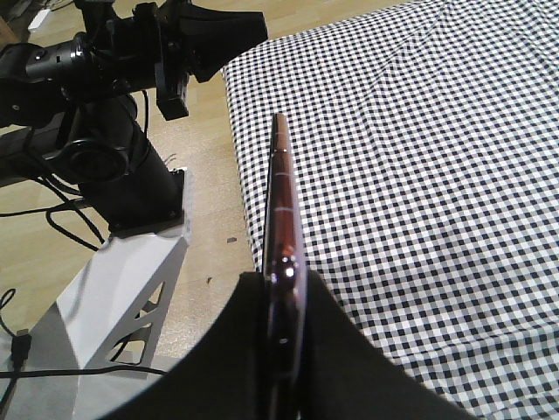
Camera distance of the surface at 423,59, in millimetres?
Approximately 1041 mm.
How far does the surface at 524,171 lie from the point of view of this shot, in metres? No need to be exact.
The surface at 524,171 sits about 0.79 m away.
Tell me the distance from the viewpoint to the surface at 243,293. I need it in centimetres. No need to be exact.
Approximately 10 cm.
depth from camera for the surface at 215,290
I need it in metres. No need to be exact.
1.36 m from the camera.
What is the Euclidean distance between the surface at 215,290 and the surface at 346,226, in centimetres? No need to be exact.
Close to 69 cm.
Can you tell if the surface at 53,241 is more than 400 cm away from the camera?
No.
